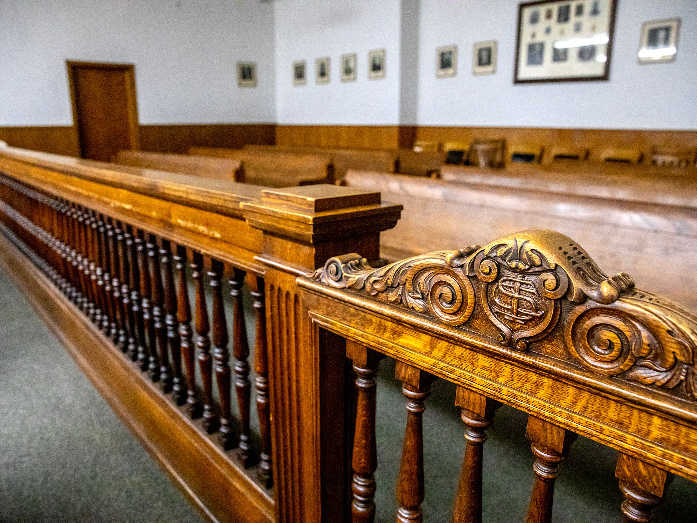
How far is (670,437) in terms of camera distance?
0.43 m

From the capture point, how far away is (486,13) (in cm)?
702

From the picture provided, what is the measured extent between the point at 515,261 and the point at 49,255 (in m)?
2.81

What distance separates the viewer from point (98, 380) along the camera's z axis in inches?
80.4

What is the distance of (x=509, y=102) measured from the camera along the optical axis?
7.06 meters

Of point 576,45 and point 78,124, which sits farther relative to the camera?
point 78,124

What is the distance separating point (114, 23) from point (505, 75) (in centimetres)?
597

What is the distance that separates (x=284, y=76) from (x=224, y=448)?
9.27 m

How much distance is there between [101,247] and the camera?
1.88 m

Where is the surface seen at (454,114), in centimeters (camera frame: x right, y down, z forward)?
(162, -225, 767)

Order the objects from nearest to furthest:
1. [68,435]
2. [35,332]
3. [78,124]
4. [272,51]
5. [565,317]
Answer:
[565,317], [68,435], [35,332], [78,124], [272,51]

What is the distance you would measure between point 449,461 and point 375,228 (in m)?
1.01

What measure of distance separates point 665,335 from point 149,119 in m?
9.13

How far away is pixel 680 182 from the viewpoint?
6.71 feet

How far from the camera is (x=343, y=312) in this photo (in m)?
0.74

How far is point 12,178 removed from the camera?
127 inches

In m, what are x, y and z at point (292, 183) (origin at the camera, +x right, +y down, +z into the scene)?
(-0.45, -0.63, 4.01)

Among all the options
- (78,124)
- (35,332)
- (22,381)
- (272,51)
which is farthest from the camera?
(272,51)

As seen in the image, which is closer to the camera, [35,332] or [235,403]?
[235,403]

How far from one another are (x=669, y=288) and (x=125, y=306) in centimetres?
179

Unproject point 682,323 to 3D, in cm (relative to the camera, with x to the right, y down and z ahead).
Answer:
(27, 5, 40)

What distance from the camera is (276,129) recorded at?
9.95 meters

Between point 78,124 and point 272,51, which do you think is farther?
point 272,51
